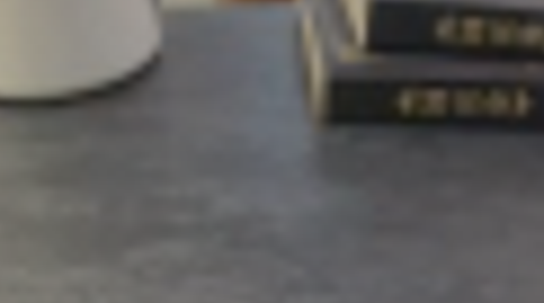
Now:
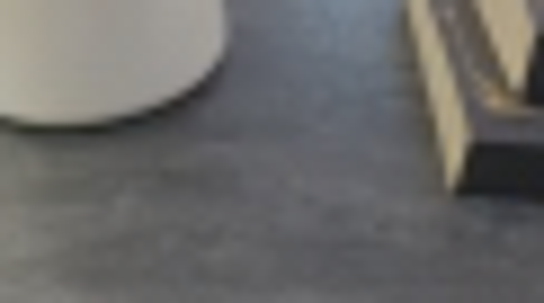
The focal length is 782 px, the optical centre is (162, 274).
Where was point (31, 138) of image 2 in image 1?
[16, 109]
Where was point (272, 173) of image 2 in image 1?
[190, 119]
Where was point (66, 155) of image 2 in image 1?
[43, 117]
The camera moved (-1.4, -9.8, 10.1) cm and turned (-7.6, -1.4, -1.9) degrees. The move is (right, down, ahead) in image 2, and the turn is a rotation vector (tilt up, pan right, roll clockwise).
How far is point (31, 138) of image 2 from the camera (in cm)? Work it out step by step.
In image 1: (16, 109)
Lens distortion: small
Without the rotation = (16, 109) rotated by (7.6, 1.4, 1.9) degrees = (38, -7)
Disparity in y = -7 − 138 = -145 px
Pixels from centre = -7 − 274 = -281 px
Depth = (focal length × move down − pixels from centre × move ahead) / disparity = (782 × (-9.8) − (-281) × 10.1) / (-145) = (-7663.6 − (-2838.1)) / (-145) = -4825.5 / (-145) = 33.3 cm
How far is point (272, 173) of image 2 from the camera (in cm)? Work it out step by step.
In image 1: (190, 119)
Lens distortion: small
Without the rotation = (190, 119) rotated by (7.6, 1.4, 1.9) degrees = (218, 9)
Disparity in y = 9 − 173 = -164 px
Pixels from centre = 9 − 274 = -265 px
Depth = (focal length × move down − pixels from centre × move ahead) / disparity = (782 × (-9.8) − (-265) × 10.1) / (-164) = (-7663.6 − (-2676.5)) / (-164) = -4987.1 / (-164) = 30.4 cm
